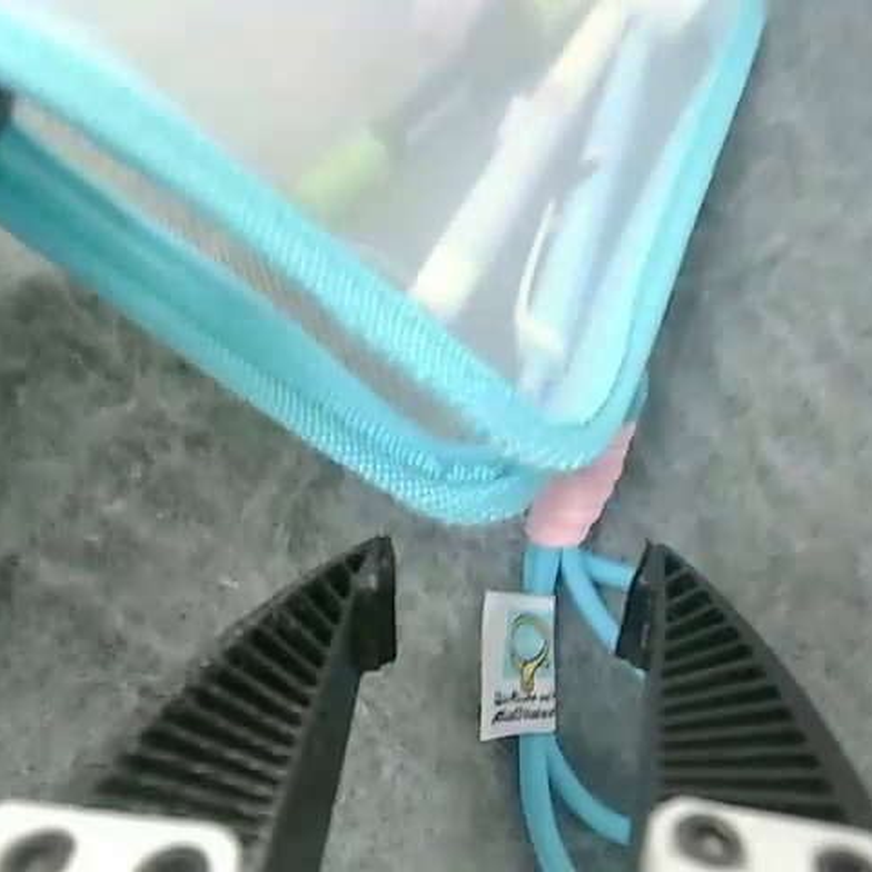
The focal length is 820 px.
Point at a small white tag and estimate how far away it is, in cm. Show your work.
Location: (516, 685)
Opposite edges: (517, 594), (517, 734)
Apparent size = 734 - 594 = 140 px
Physical size: about 3.0 cm
Depth = focal length * physical size / apparent size = 820 * 3.0 / 140 = 17.6 cm
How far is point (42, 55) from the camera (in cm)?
11.9
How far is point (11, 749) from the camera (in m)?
0.163
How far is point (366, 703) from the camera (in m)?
0.179
